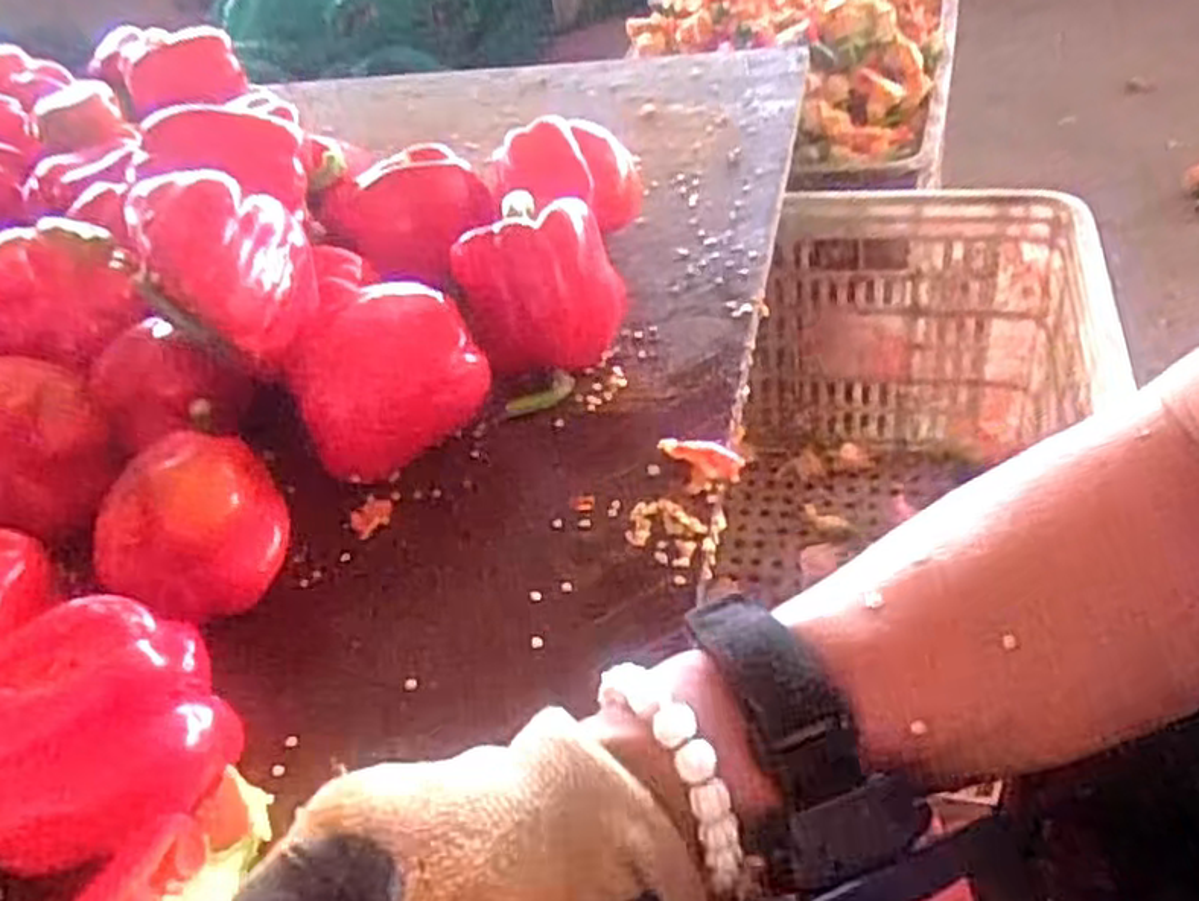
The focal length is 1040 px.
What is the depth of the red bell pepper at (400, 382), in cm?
55.4
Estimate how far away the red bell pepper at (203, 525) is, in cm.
50.5
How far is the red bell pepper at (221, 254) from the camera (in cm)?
52.2
